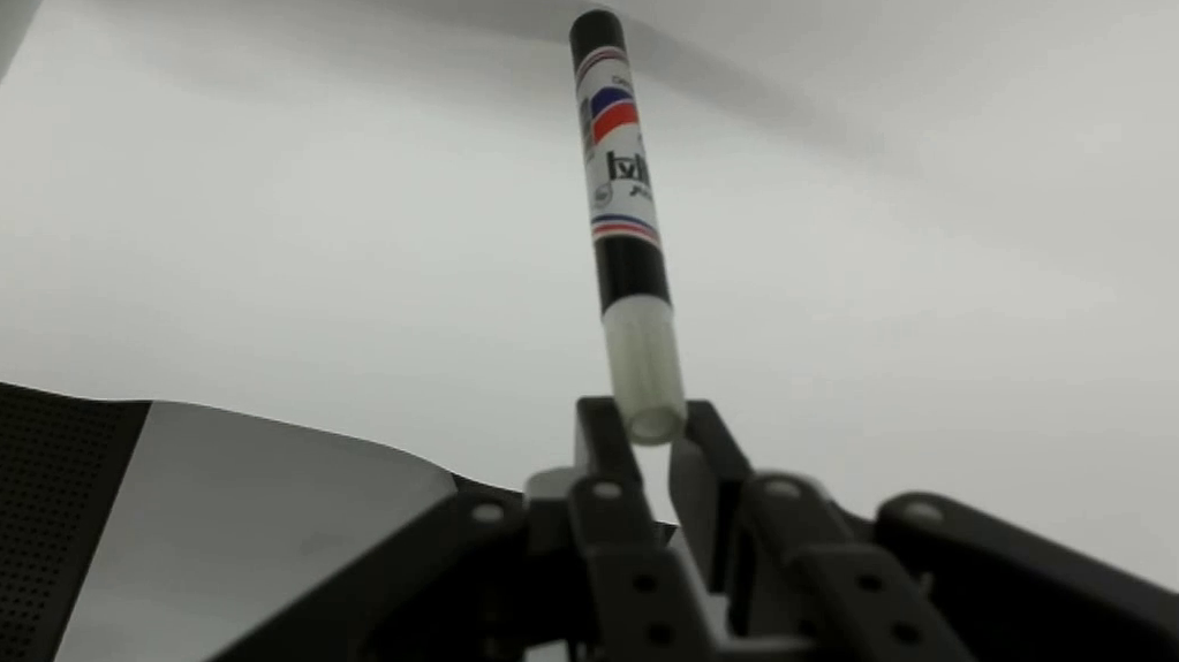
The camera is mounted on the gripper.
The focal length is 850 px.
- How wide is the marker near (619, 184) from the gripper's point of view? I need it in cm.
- 1.4 cm
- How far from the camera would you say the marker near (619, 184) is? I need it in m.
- 0.194 m
